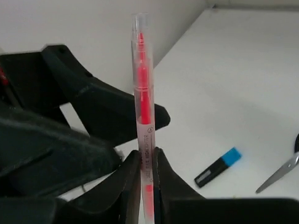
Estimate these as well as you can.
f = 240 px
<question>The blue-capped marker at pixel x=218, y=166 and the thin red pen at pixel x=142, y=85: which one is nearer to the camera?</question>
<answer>the thin red pen</answer>
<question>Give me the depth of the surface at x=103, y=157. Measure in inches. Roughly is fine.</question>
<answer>4 inches</answer>
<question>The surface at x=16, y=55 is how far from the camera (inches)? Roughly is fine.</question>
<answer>7 inches</answer>
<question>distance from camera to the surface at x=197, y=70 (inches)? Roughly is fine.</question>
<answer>27 inches</answer>
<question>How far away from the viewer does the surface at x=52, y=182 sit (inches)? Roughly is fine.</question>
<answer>5 inches</answer>
